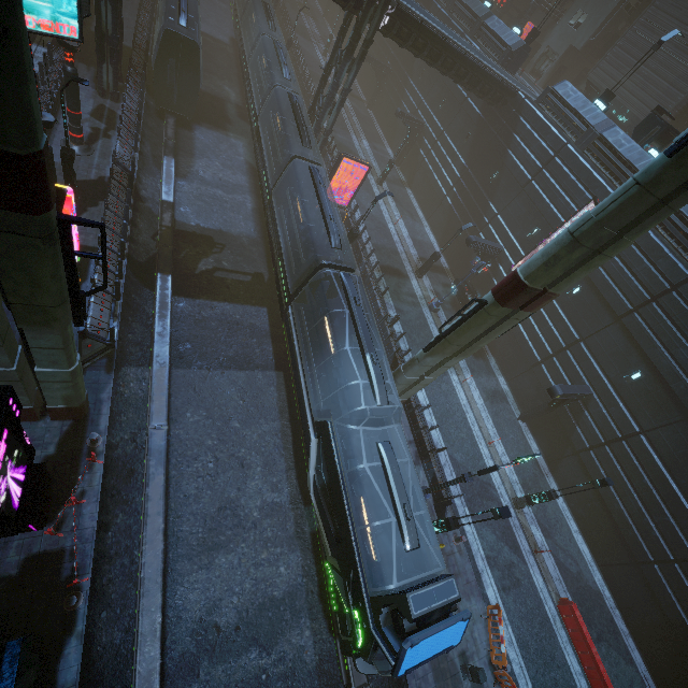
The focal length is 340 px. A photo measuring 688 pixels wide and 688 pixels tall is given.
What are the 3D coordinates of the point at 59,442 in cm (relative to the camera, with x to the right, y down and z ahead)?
(-953, 330, 1153)

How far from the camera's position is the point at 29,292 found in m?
6.95

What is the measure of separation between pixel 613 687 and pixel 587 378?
1487 cm

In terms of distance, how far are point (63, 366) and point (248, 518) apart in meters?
8.80

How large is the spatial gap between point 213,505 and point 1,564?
5.95 metres

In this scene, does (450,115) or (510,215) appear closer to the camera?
(510,215)

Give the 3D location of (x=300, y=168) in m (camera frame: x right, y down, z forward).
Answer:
(-2.50, -10.11, 19.78)

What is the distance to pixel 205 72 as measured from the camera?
31.8 metres

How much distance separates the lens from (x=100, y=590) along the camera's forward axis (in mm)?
10469

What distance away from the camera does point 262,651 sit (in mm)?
11977

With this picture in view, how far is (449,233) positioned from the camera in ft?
105

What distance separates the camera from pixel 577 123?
75.9ft

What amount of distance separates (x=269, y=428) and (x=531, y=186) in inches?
977

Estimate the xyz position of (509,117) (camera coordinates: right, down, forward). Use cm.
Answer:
(1306, -1792, 2723)

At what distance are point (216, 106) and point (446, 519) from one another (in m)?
35.0

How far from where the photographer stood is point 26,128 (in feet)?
15.4

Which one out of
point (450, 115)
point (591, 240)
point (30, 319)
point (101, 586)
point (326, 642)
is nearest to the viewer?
point (30, 319)

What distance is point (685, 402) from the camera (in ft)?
57.0

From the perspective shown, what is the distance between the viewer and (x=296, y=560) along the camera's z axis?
14.0m

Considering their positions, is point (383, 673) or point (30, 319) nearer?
point (30, 319)

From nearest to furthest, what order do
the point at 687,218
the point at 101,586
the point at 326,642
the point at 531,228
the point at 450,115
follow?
the point at 101,586, the point at 326,642, the point at 687,218, the point at 531,228, the point at 450,115

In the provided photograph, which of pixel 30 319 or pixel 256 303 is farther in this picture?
pixel 256 303

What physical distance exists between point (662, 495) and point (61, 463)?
26.9 meters
